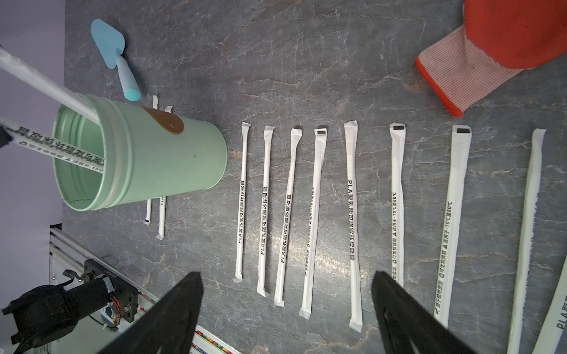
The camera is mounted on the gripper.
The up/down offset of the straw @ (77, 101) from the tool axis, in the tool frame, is 63 millimetres up.
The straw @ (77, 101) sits 215 millimetres from the gripper's fingertips.
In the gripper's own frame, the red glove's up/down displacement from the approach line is 109 millimetres up.
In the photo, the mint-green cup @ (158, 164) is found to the left of the gripper.
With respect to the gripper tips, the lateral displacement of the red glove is 193 millimetres right.
